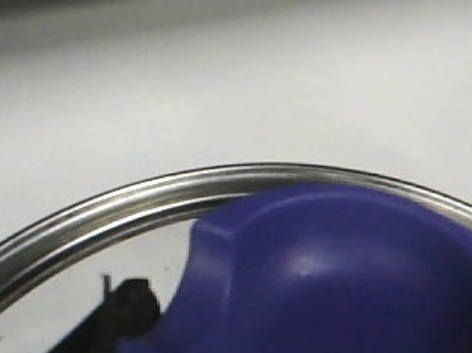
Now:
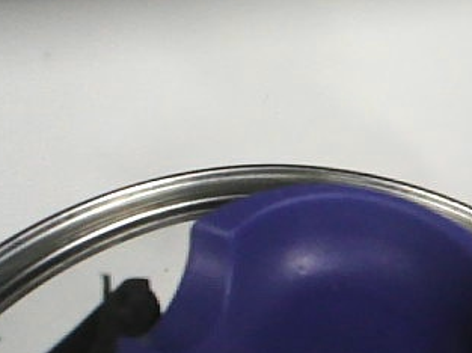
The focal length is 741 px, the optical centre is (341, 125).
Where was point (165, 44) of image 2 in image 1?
[91, 109]
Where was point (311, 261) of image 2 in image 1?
moved
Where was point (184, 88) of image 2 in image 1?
[117, 151]
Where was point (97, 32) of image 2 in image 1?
[19, 104]
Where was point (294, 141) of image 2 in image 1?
hidden
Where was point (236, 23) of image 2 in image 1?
[163, 82]
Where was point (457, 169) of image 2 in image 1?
hidden
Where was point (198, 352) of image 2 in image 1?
on the gripper
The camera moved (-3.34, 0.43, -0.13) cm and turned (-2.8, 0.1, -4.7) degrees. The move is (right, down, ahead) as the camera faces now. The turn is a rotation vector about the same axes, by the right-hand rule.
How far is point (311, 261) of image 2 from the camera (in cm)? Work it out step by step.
Match in image 1: it moved, so can't triangulate
Depth ≈ 11.8 cm
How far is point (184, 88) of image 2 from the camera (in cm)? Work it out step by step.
Match in image 1: (117, 151)
Lens distortion: small
Corrected for the turn = (117, 151) rotated by (2.8, -0.1, 4.7) degrees = (116, 96)
Disparity in x = 116 − 184 = -68 px
Pixels from centre = 116 − 341 = -225 px
Depth = (focal length × move right − pixels from centre × move ahead) ÷ disparity = (741 × (-3.34) − (-225) × (-0.13)) ÷ (-68) = (-2474.94 − 29.25) ÷ (-68) = -2504.19 ÷ (-68) = 36.8 cm
